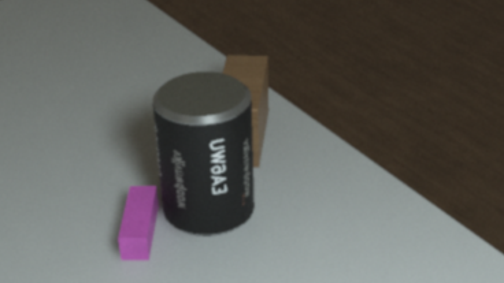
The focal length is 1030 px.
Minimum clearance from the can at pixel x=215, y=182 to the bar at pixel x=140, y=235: 5 mm
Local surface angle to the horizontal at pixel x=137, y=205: 0 degrees
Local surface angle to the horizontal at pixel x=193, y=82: 0 degrees
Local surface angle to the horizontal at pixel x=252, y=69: 0 degrees
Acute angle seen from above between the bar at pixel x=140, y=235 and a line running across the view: 88 degrees
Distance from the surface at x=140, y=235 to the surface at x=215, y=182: 70 mm
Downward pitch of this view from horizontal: 33 degrees
